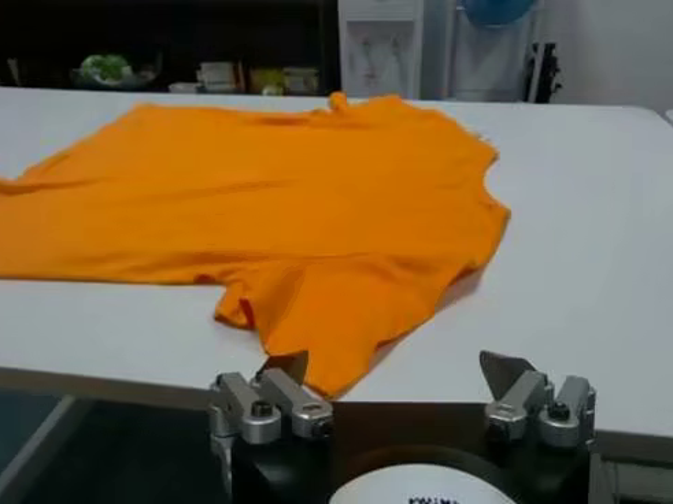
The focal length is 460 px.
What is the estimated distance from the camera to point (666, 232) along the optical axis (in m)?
0.39

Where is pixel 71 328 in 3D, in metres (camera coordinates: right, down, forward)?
(-0.188, 0.055, 0.340)

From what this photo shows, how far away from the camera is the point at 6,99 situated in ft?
2.74

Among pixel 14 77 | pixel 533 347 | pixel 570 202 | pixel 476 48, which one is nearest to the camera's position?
pixel 533 347

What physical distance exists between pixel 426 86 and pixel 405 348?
6.085 feet

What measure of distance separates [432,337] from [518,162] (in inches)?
12.52

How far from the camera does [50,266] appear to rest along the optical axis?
0.40 meters

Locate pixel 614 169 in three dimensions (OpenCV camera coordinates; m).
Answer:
(0.326, -0.097, 0.504)

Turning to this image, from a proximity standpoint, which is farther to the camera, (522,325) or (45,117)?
(45,117)

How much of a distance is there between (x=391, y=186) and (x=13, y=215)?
0.38m

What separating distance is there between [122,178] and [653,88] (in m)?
2.10

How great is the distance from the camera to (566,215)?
0.43 meters

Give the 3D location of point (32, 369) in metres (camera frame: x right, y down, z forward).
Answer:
(-0.196, 0.076, 0.309)

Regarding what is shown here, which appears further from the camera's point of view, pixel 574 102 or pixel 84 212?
pixel 574 102

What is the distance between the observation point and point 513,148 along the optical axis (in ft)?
1.86

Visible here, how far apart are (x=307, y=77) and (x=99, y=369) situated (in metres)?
1.83

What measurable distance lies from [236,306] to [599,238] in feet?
1.05

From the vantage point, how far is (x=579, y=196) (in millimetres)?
457

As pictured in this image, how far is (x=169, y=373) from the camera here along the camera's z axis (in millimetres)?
297

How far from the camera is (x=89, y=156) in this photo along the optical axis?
59.6cm

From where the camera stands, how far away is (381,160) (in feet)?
1.79

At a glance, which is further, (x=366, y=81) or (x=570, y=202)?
(x=366, y=81)

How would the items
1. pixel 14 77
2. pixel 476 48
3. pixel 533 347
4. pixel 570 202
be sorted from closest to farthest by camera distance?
1. pixel 533 347
2. pixel 570 202
3. pixel 476 48
4. pixel 14 77
